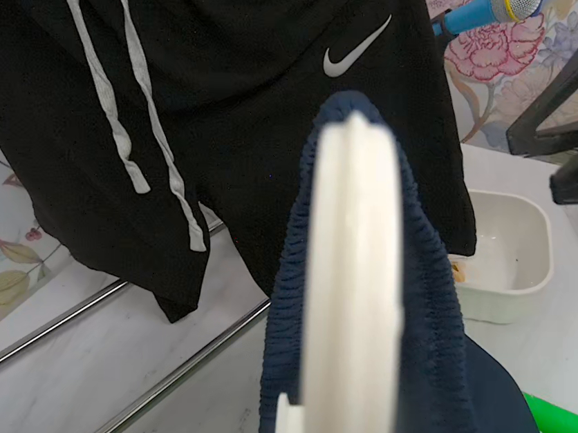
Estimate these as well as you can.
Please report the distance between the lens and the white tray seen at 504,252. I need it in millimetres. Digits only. 580
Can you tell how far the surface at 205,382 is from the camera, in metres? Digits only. 0.500
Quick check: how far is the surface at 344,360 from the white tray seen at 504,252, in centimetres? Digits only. 57.1
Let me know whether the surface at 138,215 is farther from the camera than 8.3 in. yes
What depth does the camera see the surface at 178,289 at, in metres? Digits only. 0.537
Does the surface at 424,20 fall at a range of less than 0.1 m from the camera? no
